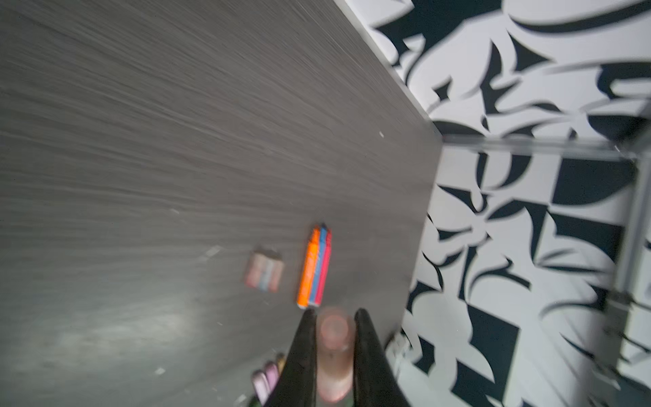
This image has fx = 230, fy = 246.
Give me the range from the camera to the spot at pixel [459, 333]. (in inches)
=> I'd say 28.2 inches.
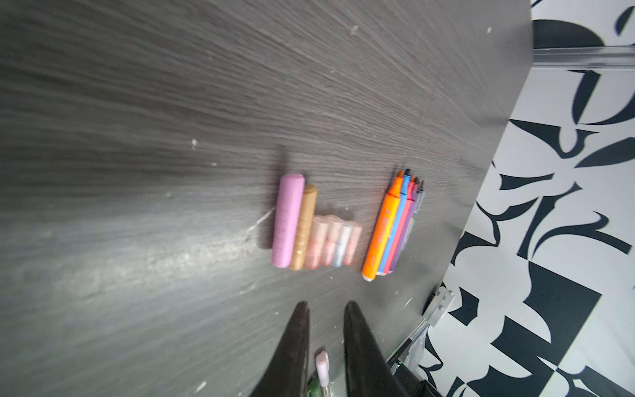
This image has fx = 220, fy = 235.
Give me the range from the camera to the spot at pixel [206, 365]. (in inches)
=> I'd say 5.8 inches.
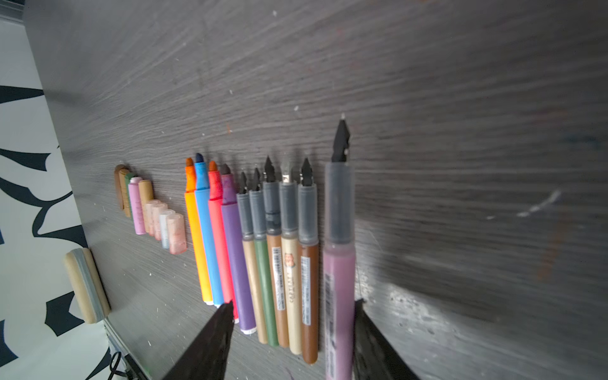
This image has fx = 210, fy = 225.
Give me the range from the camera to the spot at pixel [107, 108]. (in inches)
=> I'd say 10.9 inches.
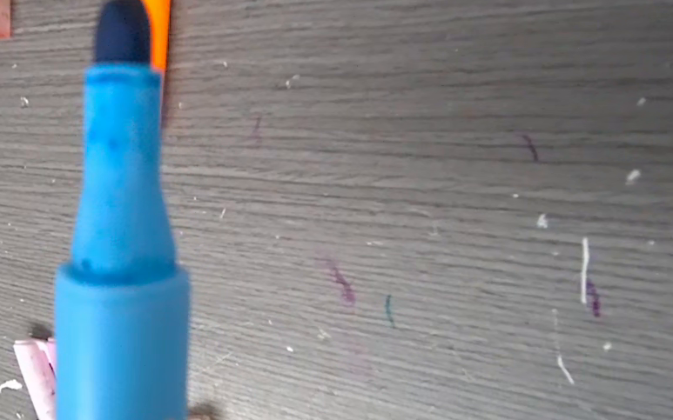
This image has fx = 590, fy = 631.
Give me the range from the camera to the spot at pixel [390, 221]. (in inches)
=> I'd say 8.0 inches.
